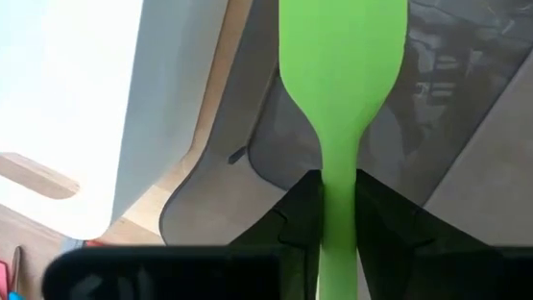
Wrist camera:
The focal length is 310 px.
**Question:** tell me up or down in the wrist image to point at the green spatula near <341, 41>
**Answer:** Up

